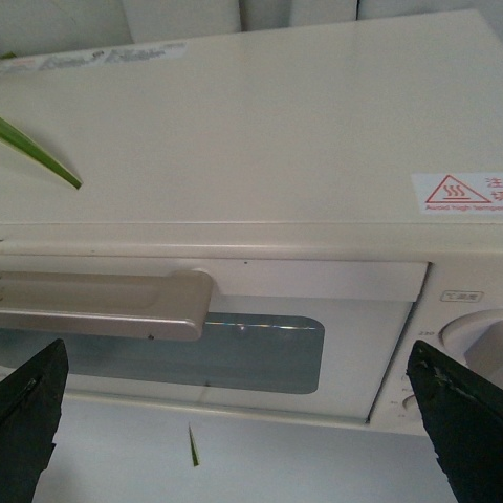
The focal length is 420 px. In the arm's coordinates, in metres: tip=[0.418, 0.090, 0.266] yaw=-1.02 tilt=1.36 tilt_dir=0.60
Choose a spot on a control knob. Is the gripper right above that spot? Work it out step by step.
Control knob: pixel (486, 346)
Going straight down, the gripper lands at: (237, 396)
Error right in the picture ≈ 0.095 m
Error up in the picture ≈ 0.038 m
Picture right, in the arm's axes = (cos(yaw), sin(yaw)) = (cos(-1.02), sin(-1.02)) = (0.523, -0.852)
Picture up, in the arm's axes = (-sin(yaw), cos(yaw)) = (0.852, 0.523)
Move = error right × picture right + error up × picture up = 0.095 × (0.523, -0.852) + 0.038 × (0.852, 0.523) = (0.082, -0.061) m
New position = tip + move = (0.418, 0.090) + (0.082, -0.061) = (0.500, 0.029) m
Distance to move = √(0.082² + (-0.061)²) = 0.102 m
Lined up (within 0.02 m)? 0.102 ≥ 0.02, so no
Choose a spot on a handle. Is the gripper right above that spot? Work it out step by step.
Handle: pixel (68, 299)
Going straight down, the gripper lands at: (237, 396)
Error right in the picture ≈ -0.065 m
Error up in the picture ≈ 0.051 m
Picture right, in the arm's axes = (cos(yaw), sin(yaw)) = (cos(-1.02), sin(-1.02)) = (0.523, -0.852)
Picture up, in the arm's axes = (-sin(yaw), cos(yaw)) = (0.852, 0.523)
Move = error right × picture right + error up × picture up = -0.065 × (0.523, -0.852) + 0.051 × (0.852, 0.523) = (0.009, 0.082) m
New position = tip + move = (0.418, 0.090) + (0.009, 0.082) = (0.427, 0.172) m
Distance to move = √(0.009² + 0.082²) = 0.082 m
Lined up (within 0.02 m)? 0.082 ≥ 0.02, so no
